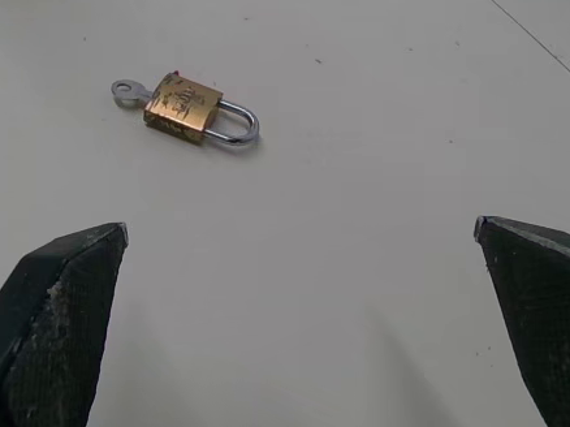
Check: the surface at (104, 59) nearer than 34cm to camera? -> Yes.
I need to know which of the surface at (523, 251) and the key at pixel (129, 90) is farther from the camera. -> The key at pixel (129, 90).
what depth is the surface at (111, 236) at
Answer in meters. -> Approx. 0.094m.
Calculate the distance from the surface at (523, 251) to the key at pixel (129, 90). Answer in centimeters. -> Approx. 15.3cm.
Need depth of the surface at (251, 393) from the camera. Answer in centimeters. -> Approx. 13.9cm.
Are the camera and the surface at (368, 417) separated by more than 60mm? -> Yes.
